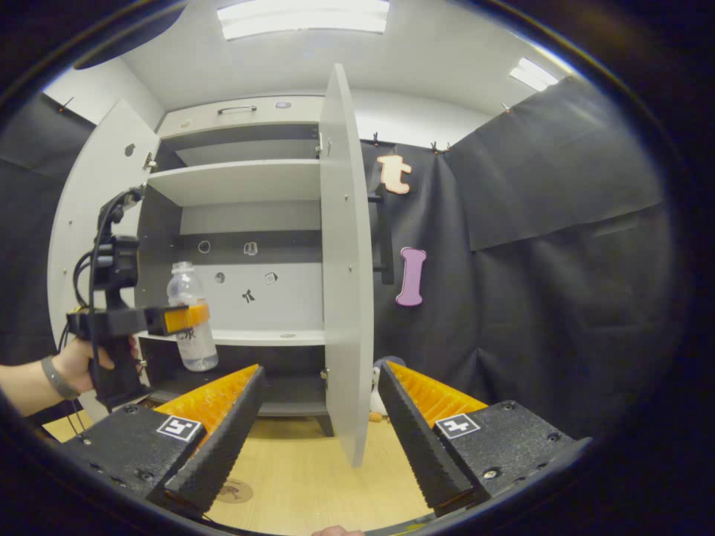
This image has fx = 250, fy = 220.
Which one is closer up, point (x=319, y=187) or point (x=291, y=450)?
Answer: point (x=291, y=450)
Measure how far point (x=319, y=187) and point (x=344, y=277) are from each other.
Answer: about 44 cm
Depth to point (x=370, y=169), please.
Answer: about 114 cm
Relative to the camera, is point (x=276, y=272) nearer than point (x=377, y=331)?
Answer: yes
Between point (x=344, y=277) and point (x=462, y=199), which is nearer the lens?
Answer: point (x=344, y=277)
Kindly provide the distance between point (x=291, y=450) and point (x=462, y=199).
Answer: about 137 cm
